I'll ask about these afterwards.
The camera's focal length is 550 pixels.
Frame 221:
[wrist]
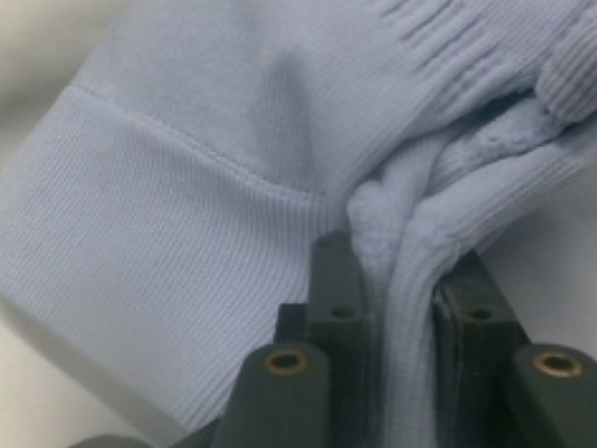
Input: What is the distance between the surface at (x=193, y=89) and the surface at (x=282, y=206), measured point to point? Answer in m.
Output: 0.034 metres
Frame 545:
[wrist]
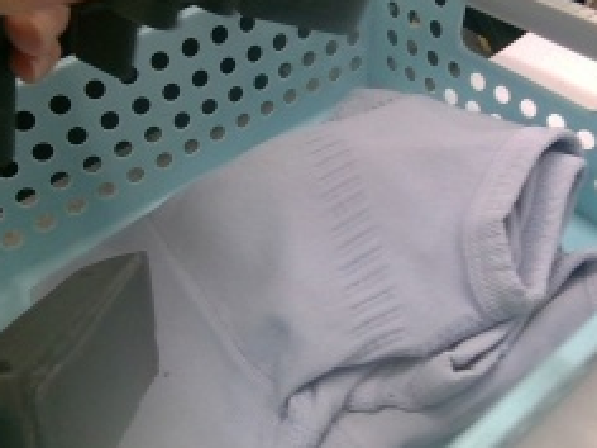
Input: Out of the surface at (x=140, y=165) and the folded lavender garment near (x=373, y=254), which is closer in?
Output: The folded lavender garment near (x=373, y=254)
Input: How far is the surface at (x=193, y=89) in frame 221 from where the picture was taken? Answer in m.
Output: 0.116 metres
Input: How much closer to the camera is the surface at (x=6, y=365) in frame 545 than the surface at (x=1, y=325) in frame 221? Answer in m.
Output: 0.105 metres
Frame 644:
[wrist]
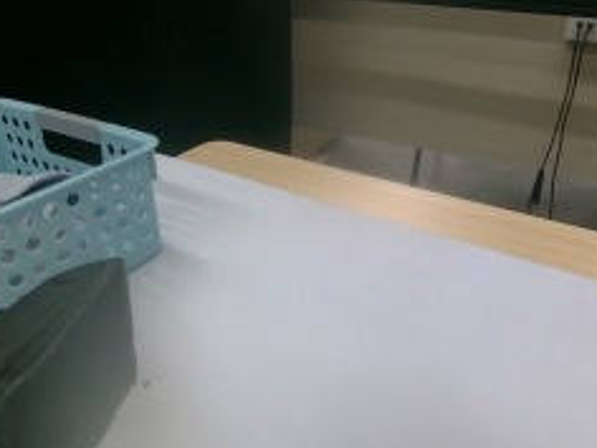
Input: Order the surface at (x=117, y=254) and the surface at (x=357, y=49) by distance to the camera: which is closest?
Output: The surface at (x=117, y=254)
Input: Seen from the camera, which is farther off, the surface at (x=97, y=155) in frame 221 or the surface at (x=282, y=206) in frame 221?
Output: The surface at (x=97, y=155) in frame 221
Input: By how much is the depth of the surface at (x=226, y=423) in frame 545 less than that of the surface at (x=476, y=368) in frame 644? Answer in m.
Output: 0.115 metres
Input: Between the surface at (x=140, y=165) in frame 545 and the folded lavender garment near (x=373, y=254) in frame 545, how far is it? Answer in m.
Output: 0.140 metres
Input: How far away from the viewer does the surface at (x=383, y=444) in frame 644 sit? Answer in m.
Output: 0.250 metres
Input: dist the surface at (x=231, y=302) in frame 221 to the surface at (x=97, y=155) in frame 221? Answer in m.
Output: 0.048 metres
